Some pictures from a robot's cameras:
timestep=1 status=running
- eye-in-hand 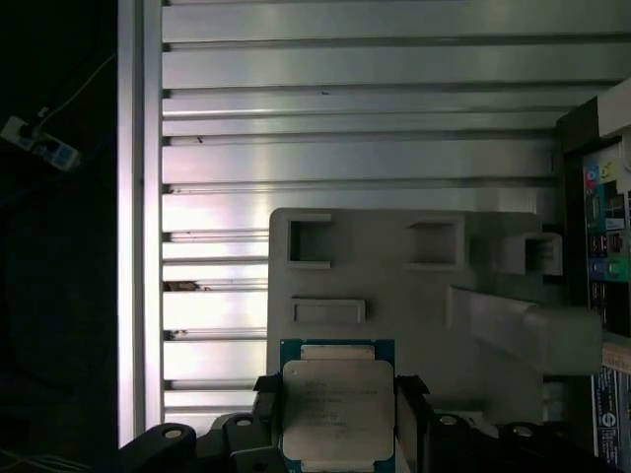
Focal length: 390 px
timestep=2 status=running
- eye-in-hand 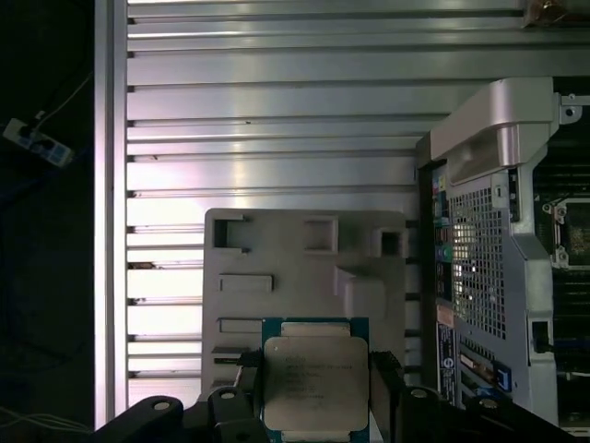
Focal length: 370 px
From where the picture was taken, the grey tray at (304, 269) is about 39.3 cm away.
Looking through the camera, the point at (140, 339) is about 40.1 cm away.
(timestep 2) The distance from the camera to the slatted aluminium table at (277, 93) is 40.8 cm.
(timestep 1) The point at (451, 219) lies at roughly 27.2 cm from the camera.
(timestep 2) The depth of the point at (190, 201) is 40.3 cm.
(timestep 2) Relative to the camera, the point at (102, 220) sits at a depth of 40.2 cm.
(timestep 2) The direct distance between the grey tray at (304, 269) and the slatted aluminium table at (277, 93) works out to 19.7 cm.
